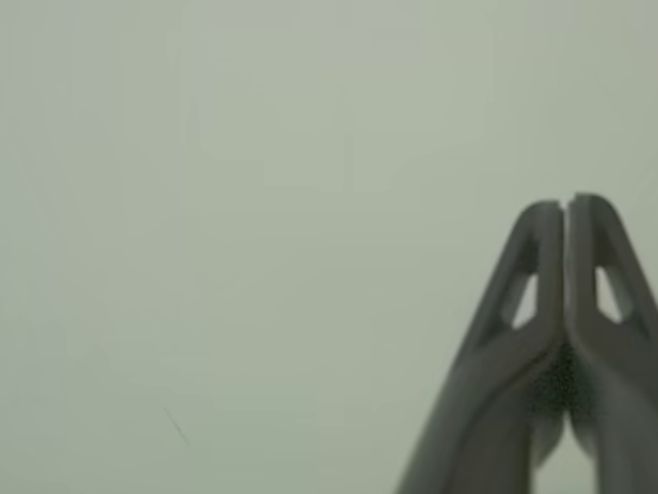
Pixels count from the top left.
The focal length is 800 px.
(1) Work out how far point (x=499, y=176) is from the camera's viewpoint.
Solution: 637 mm
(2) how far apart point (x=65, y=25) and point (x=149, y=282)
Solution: 233 mm
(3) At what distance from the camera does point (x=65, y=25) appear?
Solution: 601 mm
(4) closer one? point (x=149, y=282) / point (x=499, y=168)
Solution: point (x=499, y=168)
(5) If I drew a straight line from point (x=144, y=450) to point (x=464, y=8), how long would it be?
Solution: 561 mm
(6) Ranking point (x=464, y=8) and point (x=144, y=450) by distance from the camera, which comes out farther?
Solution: point (x=144, y=450)
